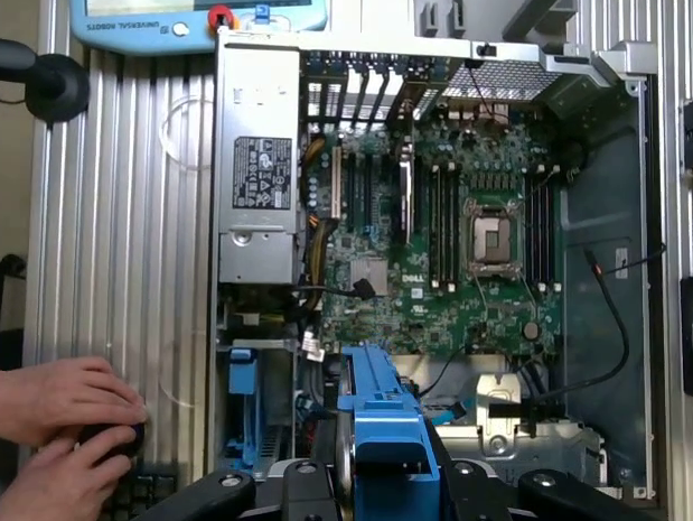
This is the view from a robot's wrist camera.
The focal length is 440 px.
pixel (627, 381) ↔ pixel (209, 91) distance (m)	0.578
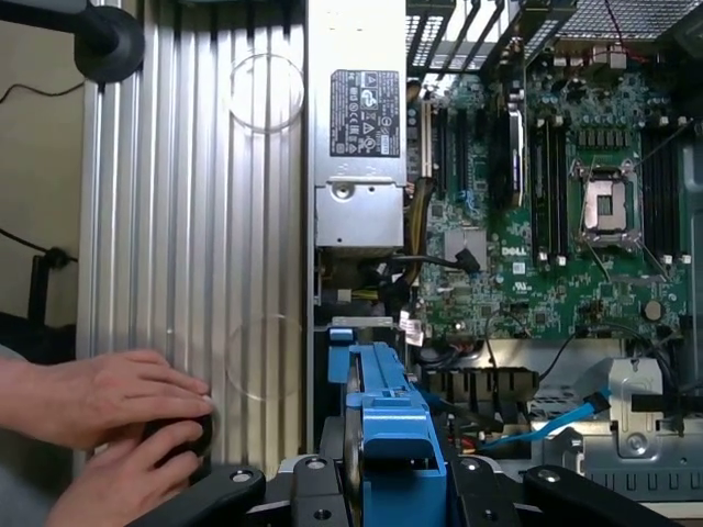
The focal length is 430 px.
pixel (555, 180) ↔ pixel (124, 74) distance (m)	0.486
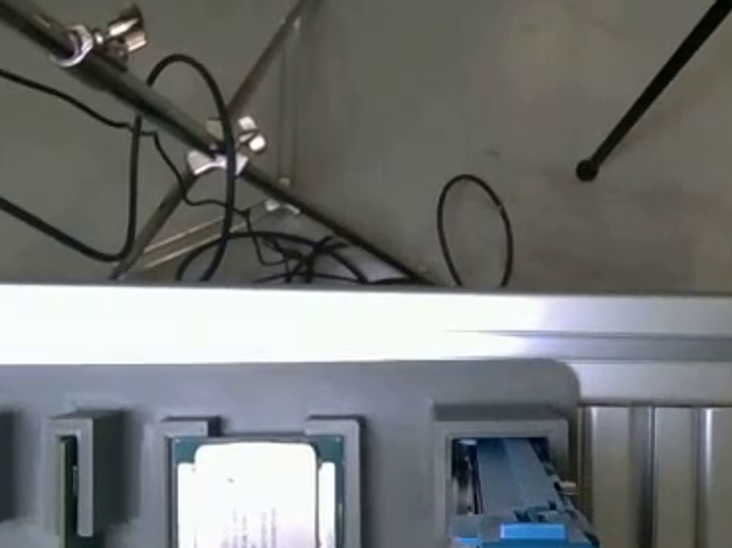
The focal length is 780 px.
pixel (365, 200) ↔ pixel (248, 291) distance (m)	0.855
